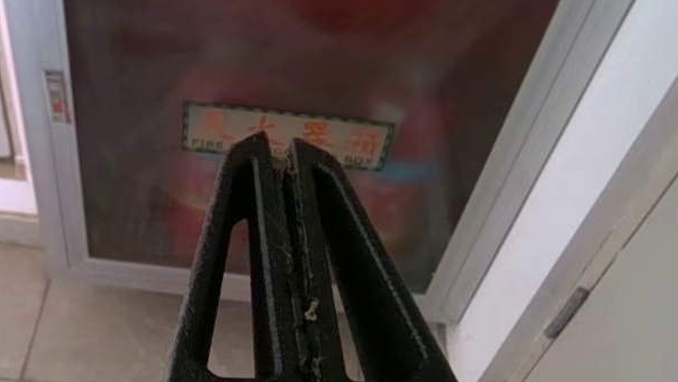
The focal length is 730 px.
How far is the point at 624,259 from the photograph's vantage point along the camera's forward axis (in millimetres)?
801

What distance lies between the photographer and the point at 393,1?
2.663 ft

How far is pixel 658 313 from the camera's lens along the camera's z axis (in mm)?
737

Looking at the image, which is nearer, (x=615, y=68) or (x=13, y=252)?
(x=615, y=68)

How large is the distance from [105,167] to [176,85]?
7.26 inches

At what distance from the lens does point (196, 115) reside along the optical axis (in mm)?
922

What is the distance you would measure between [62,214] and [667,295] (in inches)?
30.61

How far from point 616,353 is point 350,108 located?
1.292 feet

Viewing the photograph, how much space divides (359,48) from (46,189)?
0.496 metres

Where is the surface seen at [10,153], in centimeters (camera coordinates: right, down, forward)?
(-59.3, -6.8, 125.0)

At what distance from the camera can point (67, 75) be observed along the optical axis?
867 mm

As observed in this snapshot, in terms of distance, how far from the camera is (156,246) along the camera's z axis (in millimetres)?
1113

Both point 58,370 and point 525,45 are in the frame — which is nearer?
point 525,45

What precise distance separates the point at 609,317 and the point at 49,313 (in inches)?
36.72

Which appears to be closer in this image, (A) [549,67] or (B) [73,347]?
(A) [549,67]

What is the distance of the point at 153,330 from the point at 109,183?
382mm

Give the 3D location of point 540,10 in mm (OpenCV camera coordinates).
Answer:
(211, -194, 827)

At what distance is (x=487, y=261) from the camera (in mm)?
1123

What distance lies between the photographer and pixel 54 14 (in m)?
0.805

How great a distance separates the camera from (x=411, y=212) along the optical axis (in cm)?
105.8

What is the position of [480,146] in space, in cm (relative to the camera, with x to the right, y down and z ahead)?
(17.3, -5.7, 96.8)
